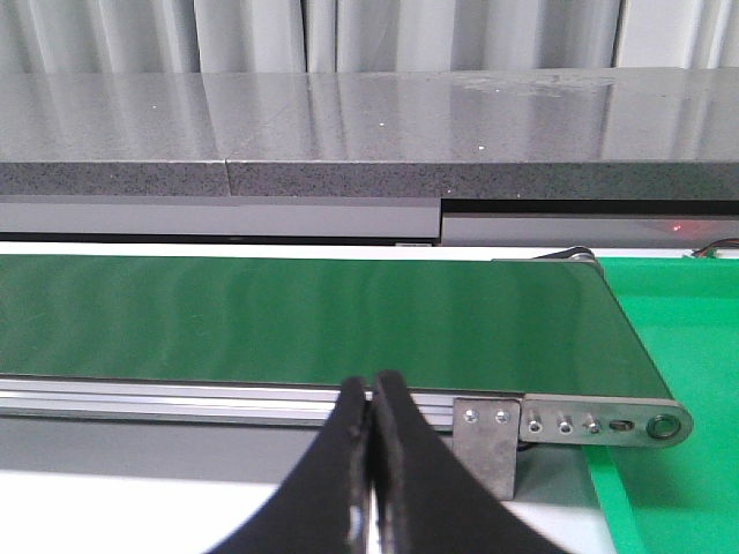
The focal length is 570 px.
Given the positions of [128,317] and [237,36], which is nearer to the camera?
[128,317]

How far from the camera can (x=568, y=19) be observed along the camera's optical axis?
3.724 ft

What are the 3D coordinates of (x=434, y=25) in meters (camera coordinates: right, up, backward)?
(0.137, 0.473, -1.137)

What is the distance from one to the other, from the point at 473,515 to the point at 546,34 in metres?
1.235

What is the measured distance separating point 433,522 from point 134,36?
134.7cm

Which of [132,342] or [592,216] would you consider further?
[592,216]

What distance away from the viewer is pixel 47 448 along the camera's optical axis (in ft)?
1.209

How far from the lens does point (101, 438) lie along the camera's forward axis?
0.375 m

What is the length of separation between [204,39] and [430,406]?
3.577 ft

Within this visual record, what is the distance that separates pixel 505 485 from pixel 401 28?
104.2 centimetres

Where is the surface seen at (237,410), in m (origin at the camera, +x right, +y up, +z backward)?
(-0.070, -0.080, -0.311)

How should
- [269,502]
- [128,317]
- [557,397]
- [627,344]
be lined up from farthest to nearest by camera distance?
[128,317] > [627,344] > [557,397] > [269,502]

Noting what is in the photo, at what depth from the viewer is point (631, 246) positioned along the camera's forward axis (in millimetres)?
608

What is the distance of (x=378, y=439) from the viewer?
3.49 inches

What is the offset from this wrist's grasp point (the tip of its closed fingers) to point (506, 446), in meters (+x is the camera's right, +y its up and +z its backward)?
(0.071, -0.065, -0.187)

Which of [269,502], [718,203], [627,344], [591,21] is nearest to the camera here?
[269,502]

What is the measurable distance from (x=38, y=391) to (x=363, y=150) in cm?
40.1

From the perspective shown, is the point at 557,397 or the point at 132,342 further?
the point at 132,342

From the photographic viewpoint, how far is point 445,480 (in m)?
0.075

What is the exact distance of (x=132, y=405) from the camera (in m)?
0.317

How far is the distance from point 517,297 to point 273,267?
179 mm

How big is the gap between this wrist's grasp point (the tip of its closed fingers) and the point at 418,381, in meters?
0.193

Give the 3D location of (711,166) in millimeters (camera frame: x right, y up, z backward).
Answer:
(332, 93, -551)

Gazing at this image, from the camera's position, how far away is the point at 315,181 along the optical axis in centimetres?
59.5

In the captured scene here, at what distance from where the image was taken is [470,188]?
58.5 centimetres

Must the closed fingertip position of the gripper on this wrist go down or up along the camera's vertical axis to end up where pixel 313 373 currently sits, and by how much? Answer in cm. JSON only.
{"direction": "down", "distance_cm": 2.9}

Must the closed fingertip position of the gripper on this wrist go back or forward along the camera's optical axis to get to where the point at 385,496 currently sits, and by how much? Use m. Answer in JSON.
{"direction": "back", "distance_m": 0.028}
